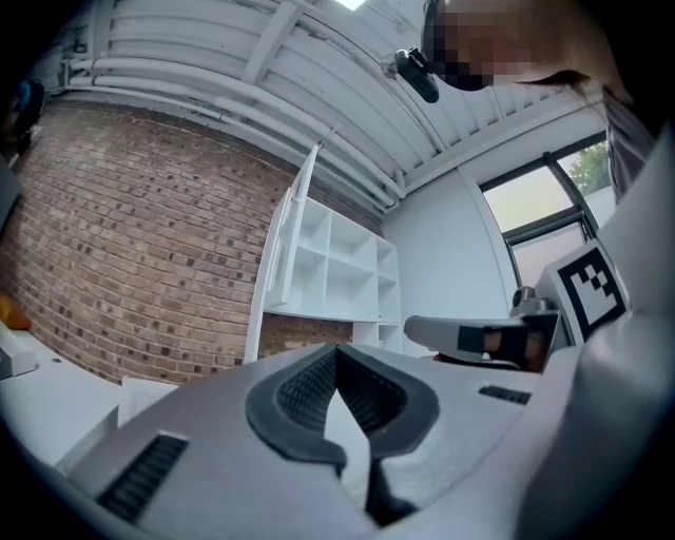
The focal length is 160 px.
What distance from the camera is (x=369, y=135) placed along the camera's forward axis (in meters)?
1.295

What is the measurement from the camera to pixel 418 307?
4.474 feet

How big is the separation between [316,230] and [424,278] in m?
1.081

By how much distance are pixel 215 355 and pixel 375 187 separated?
5.957 feet

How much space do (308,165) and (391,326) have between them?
1.159 meters

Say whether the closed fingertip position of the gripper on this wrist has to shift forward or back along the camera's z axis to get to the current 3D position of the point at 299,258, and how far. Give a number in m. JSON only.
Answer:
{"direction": "forward", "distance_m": 0.793}

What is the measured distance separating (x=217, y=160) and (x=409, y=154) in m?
1.825

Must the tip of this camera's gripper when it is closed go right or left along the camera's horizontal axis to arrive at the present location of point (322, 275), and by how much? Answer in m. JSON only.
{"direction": "left", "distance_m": 0.087}

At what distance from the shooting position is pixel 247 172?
3.196 feet

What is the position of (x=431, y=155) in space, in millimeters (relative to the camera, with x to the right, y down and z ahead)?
(1064, -1285, 1411)

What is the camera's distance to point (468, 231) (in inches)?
44.97

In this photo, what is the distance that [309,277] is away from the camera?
936 mm

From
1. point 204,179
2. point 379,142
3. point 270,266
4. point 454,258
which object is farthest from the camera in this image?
point 379,142

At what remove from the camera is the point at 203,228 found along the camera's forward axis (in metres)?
0.728

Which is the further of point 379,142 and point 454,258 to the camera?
point 379,142

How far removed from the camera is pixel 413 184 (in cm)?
158.8

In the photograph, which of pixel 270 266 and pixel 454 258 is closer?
pixel 270 266

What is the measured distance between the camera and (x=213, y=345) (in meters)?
0.640

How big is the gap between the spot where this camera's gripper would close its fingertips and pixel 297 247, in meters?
0.715

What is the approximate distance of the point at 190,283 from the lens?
63.7 cm

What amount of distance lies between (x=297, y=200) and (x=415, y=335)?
1.552 ft

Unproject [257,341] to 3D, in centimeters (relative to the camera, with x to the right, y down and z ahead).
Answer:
(-29.8, 27.0, 53.1)

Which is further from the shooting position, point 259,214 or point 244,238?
point 259,214

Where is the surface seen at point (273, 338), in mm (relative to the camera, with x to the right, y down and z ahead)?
(-371, 402, 849)

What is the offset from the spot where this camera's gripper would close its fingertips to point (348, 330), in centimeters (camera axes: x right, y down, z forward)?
(8.1, 43.6, 110.5)

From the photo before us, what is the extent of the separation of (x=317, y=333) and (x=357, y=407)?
1030 millimetres

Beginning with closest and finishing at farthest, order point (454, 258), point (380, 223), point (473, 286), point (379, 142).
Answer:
point (473, 286)
point (454, 258)
point (379, 142)
point (380, 223)
